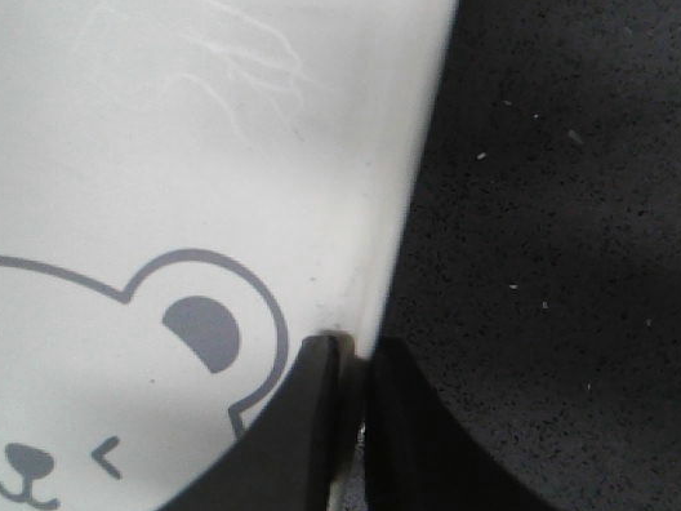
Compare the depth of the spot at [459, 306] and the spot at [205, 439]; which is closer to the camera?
the spot at [205, 439]
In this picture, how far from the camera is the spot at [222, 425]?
130 mm
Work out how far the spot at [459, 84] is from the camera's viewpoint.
253 mm
